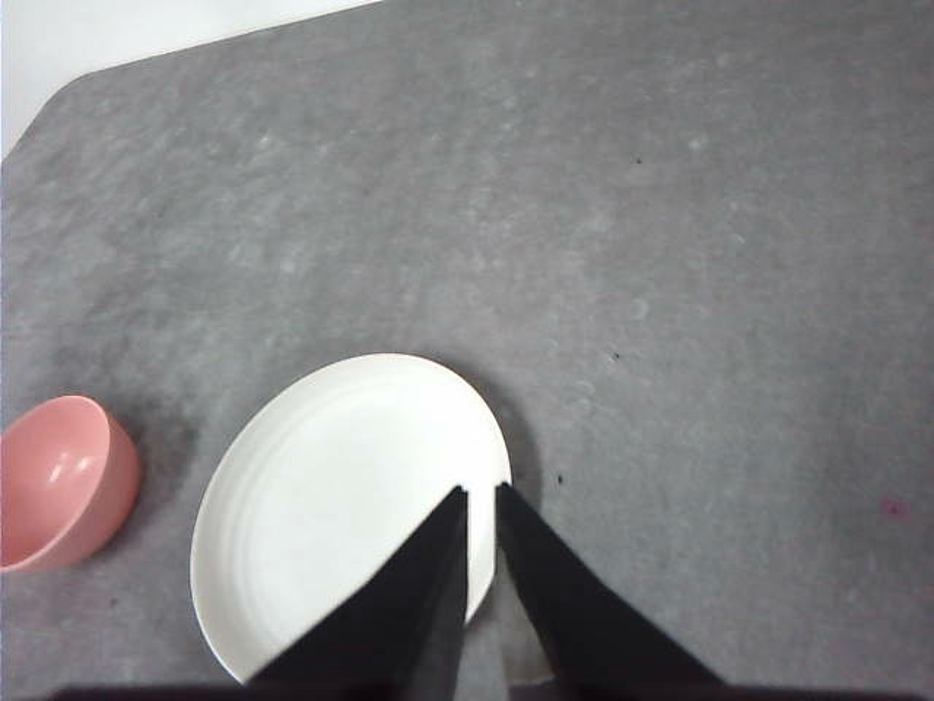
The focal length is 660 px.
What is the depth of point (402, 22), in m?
0.686
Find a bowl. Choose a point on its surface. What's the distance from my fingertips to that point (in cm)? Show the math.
Where the fingertips would meet: pixel (483, 506), depth ≈ 12.3 cm
Bowl: pixel (59, 479), depth ≈ 48.9 cm
Forward = object depth − fingertip depth = 48.9 − 12.3 = 36.6 cm
Right of the fingertips ≈ -31.1 cm
Down from the fingertips ≈ 6.7 cm
Total distance = √(forward² + right² + down²) = √(36.6² + (-31.1)² + 6.7²) = 48.5 cm
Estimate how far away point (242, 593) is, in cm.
38.6
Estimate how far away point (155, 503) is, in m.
0.460
